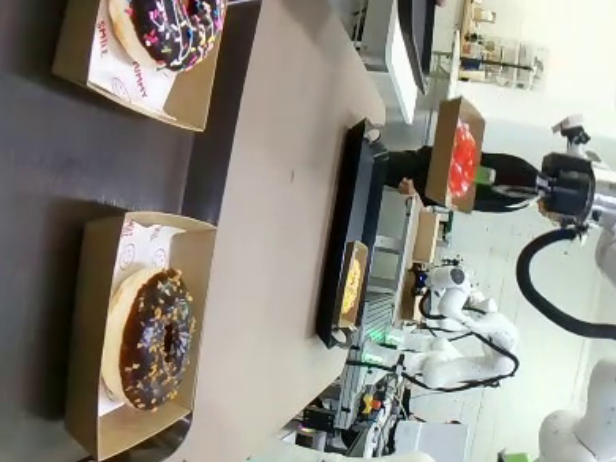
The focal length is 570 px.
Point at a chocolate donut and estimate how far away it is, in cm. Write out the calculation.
Position in the image: (150, 321)
Edges: (139, 409), (158, 269)
Size in pixels = √((158 − 139)² + (409 − 269)²) = 141 px
Actual size ≈ 9.1 cm
Depth = focal length × actual size / size in pixels = 570 × 9.1 / 141 = 36.8 cm
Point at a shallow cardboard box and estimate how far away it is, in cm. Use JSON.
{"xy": [188, 100], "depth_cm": 36.0}
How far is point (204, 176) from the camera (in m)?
0.43
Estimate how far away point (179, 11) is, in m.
0.29
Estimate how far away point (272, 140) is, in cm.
62.2
